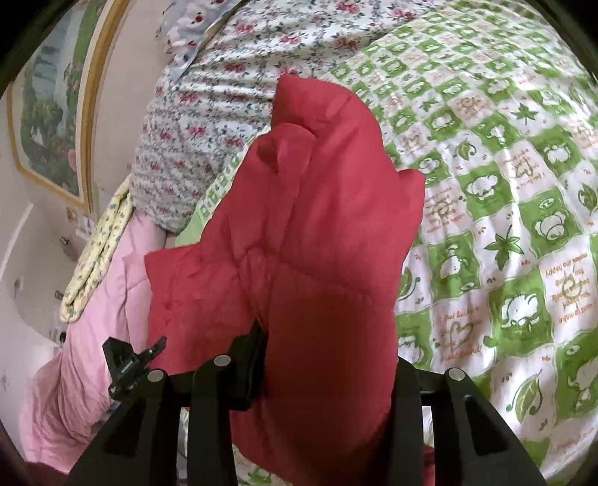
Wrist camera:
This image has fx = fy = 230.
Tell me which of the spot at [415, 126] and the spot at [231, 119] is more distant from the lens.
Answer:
the spot at [231, 119]
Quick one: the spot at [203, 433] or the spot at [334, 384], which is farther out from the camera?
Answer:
the spot at [334, 384]
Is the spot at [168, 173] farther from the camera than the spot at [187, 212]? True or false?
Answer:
false
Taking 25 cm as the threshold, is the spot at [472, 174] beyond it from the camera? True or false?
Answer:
false
